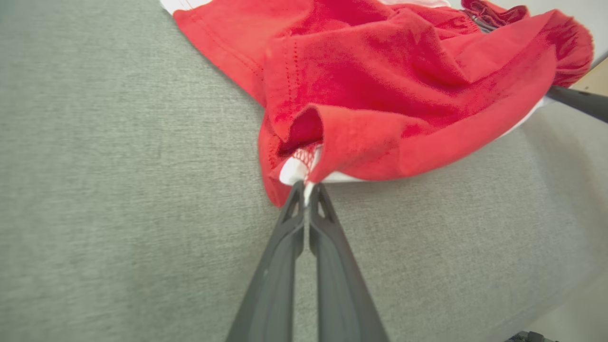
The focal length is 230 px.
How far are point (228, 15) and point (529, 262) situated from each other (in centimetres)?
27.0

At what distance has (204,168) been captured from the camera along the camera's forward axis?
0.374 ft

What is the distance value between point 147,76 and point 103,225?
87mm

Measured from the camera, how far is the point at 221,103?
0.135 metres

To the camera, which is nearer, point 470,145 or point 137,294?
point 137,294

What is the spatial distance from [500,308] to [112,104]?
0.247m

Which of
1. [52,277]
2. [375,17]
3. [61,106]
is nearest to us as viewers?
[52,277]

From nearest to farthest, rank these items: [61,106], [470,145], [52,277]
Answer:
1. [52,277]
2. [61,106]
3. [470,145]

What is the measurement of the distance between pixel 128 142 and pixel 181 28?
0.316ft

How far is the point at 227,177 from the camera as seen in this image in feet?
0.378

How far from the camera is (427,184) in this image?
149mm

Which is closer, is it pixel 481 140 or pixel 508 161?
pixel 481 140

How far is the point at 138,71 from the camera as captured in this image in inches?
5.26

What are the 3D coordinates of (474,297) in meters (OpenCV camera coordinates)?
(0.099, 0.076, 0.128)

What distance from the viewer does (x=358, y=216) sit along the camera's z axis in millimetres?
126

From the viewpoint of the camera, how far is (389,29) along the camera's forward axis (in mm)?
142

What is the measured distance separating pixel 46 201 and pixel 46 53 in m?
0.097

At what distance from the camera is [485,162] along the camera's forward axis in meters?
0.174

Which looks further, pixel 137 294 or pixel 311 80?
pixel 311 80

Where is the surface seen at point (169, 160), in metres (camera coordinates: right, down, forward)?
(-0.064, -0.002, 0.112)

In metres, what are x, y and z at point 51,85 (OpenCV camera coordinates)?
(-0.134, -0.042, 0.117)

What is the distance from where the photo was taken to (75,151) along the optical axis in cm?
10.4

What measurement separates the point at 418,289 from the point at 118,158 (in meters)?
0.165
